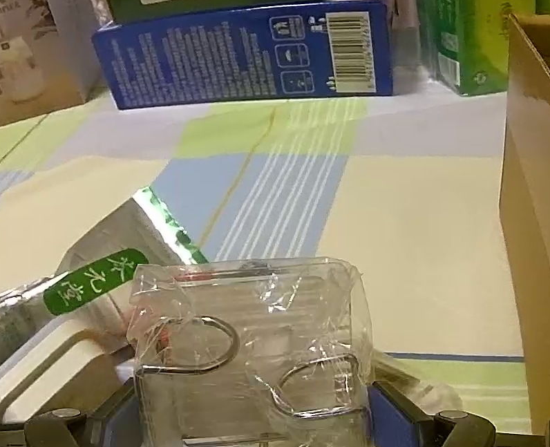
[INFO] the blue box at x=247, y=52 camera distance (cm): 44
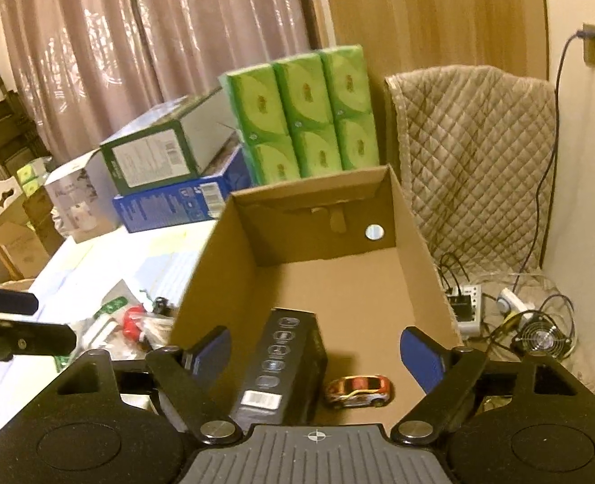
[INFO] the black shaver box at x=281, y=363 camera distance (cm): 26
